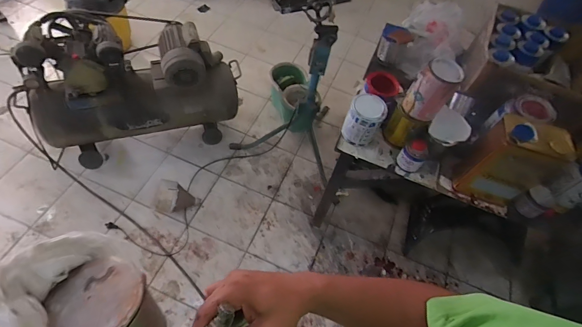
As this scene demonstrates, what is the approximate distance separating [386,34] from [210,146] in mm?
1172

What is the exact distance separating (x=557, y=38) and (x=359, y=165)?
1.282 metres

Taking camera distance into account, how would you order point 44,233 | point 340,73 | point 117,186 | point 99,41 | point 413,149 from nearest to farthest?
point 413,149 < point 99,41 < point 44,233 < point 117,186 < point 340,73

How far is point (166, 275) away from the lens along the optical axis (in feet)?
4.969

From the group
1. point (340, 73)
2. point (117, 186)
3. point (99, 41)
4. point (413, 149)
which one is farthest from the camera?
point (340, 73)

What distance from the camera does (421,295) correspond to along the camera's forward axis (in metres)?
0.411

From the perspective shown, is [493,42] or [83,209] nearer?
[493,42]

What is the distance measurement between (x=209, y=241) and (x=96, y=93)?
85.0 cm

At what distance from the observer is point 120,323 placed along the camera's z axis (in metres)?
0.260

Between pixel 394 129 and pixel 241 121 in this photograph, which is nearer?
pixel 394 129

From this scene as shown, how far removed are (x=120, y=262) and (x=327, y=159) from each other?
187.4cm

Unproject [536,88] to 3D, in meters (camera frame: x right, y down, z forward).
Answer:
(1.065, -0.327, 1.449)

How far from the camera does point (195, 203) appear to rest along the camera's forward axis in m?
1.719

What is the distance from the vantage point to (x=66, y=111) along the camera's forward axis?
4.974ft

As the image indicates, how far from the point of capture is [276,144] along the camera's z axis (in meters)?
2.037

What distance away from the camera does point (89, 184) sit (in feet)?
5.627

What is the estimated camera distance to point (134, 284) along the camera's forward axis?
0.922 feet

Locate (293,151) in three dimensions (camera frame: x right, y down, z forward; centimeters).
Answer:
(1.2, -7.5, 203.0)

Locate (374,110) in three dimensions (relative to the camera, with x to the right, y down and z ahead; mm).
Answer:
(249, -159, 1001)

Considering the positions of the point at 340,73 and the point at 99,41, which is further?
the point at 340,73

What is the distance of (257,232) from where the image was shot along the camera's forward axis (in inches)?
66.44

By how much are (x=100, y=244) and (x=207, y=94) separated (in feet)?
4.697

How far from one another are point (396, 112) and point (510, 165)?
0.351 m
